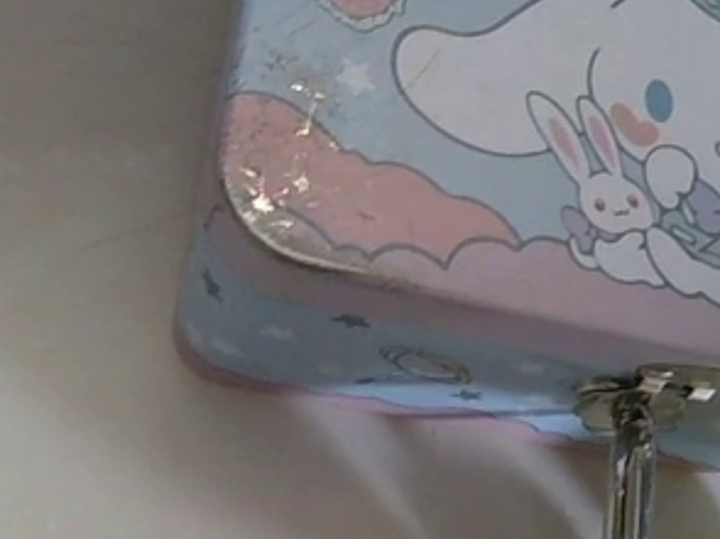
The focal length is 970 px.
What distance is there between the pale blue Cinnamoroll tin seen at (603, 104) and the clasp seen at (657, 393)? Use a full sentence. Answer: Going straight from the pale blue Cinnamoroll tin seen at (603, 104) to the clasp seen at (657, 393) covers 5.2 cm.
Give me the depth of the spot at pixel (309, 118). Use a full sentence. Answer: From the viewpoint of this photo, the spot at pixel (309, 118) is 14.6 cm away.
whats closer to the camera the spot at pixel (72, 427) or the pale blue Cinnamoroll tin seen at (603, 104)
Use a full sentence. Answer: Between the spot at pixel (72, 427) and the pale blue Cinnamoroll tin seen at (603, 104), the one closer to the camera is the pale blue Cinnamoroll tin seen at (603, 104).
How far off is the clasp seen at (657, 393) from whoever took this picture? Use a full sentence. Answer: From the lens, the clasp seen at (657, 393) is about 17.0 cm away.
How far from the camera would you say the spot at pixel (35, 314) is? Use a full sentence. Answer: In this image, the depth of the spot at pixel (35, 314) is roughly 19.7 cm.
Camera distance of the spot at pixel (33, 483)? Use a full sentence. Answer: The distance from the camera to the spot at pixel (33, 483) is 18.5 cm.
